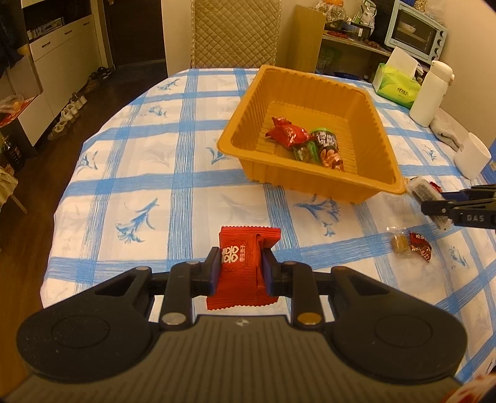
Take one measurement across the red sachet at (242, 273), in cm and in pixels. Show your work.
Physical span ≈ 5.3 cm
Opposite edges: (241, 306), (245, 225)
Span in pixels = √((245 - 241)² + (306 - 225)²) = 81 px
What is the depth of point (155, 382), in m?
0.035
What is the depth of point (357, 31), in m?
0.819
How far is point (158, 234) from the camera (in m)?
0.241
